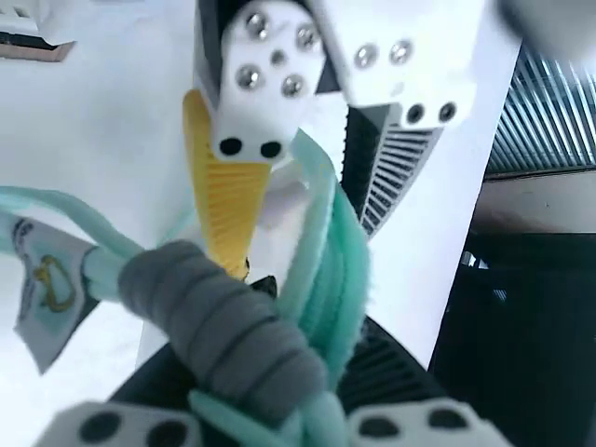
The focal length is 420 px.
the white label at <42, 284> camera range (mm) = 121
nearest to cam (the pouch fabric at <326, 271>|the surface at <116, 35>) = pouch fabric at <326, 271>
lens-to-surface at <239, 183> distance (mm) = 118
